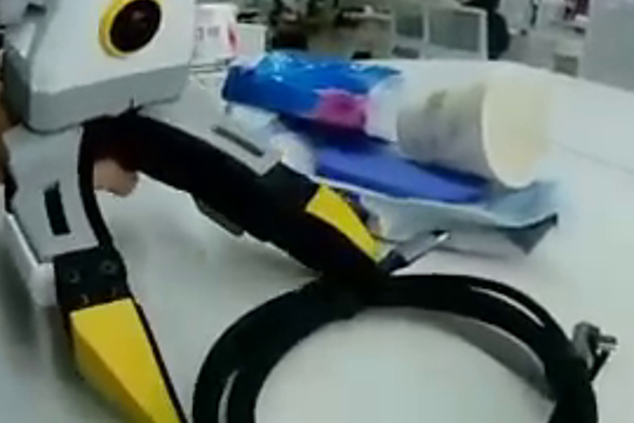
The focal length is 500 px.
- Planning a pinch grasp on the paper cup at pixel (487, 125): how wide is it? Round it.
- About 6cm
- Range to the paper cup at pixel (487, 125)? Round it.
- About 27cm
